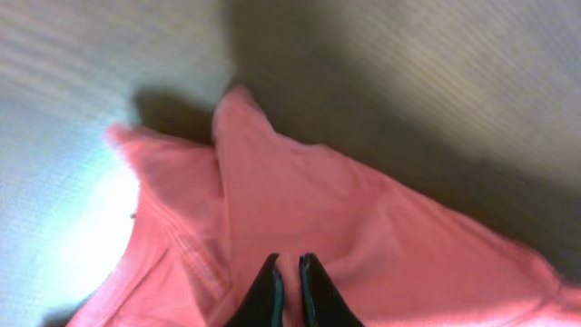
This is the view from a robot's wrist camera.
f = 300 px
1. How far is the surface at (x=109, y=297) from where the picture was taken?
209 millimetres
2. How big is the depth gap between the surface at (x=479, y=189) and the surface at (x=142, y=297)?
73 millimetres
3. What is the distance between the camera and the surface at (x=206, y=66)?
185 millimetres
4. How far from the surface at (x=206, y=66) is the surface at (x=115, y=300)?
176 millimetres
5. Are the camera and the surface at (x=115, y=300) separated by more than 400 millimetres?
no
6. Distance from camera: which is greater, the surface at (x=546, y=118) or the surface at (x=70, y=290)?
the surface at (x=546, y=118)
7. Give an estimate of the distance between the surface at (x=479, y=189) and the surface at (x=70, y=290).
350 millimetres
